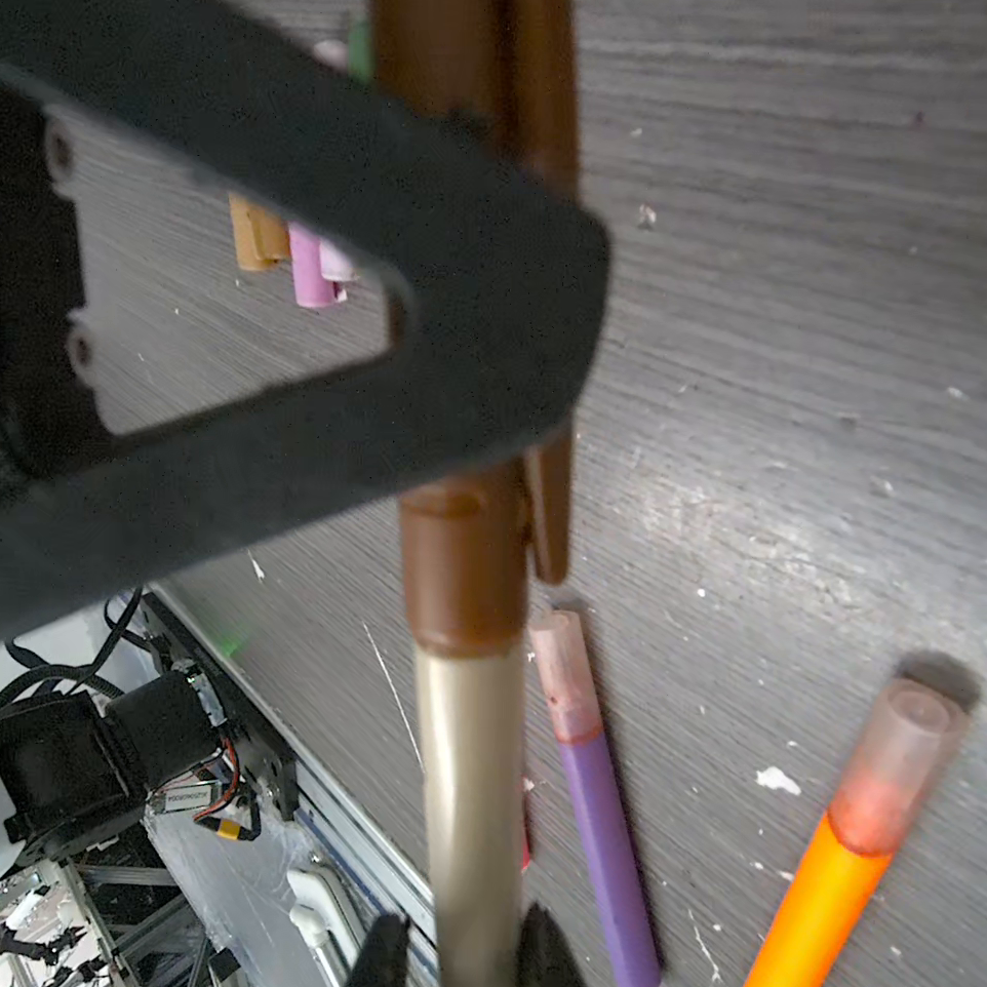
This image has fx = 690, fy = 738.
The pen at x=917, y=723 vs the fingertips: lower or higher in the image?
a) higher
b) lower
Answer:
a)
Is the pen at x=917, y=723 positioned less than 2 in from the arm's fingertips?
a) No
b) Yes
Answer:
a)
